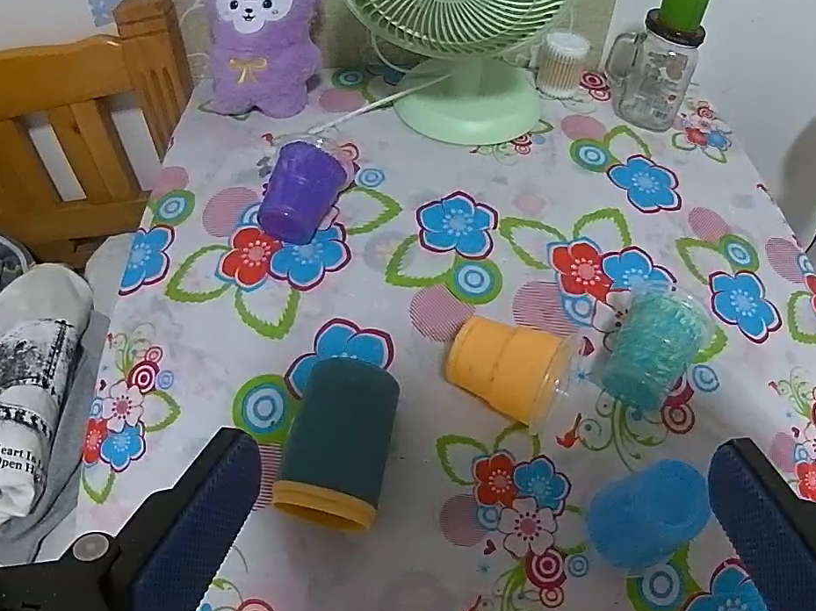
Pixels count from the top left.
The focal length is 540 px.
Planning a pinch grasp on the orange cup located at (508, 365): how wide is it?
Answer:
Close to 7.2 cm.
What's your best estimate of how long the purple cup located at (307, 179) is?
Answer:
I'd put the purple cup located at (307, 179) at 8.9 cm.
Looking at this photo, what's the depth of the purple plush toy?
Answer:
That's 52.0 cm.
